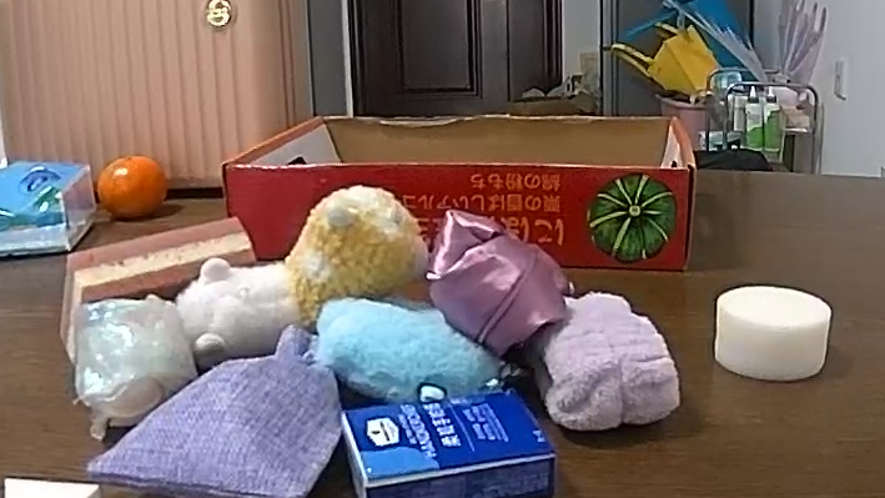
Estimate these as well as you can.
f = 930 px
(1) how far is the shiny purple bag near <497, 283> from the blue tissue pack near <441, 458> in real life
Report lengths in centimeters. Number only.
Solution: 9.5
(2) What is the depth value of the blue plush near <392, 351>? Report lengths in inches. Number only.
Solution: 15.8
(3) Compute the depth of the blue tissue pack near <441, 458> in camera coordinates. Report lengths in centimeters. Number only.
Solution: 34.3
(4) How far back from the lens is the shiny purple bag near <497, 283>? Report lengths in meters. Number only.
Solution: 0.407
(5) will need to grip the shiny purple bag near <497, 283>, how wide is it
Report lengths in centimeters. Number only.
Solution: 6.2
